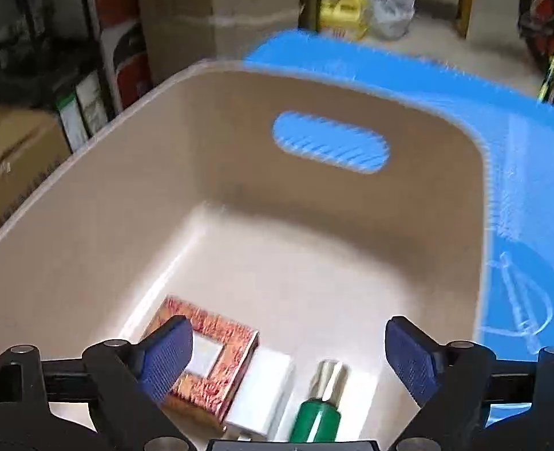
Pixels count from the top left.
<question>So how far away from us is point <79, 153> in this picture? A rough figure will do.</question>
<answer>Maybe 21 cm.</answer>
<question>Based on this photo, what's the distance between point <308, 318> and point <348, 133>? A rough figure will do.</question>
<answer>Roughly 21 cm in a straight line.</answer>
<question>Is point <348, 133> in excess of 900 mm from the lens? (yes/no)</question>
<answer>No</answer>
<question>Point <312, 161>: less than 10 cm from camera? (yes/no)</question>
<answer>No</answer>
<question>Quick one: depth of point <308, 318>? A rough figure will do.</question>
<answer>28 cm.</answer>
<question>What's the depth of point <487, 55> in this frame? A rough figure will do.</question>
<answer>About 158 cm from the camera.</answer>
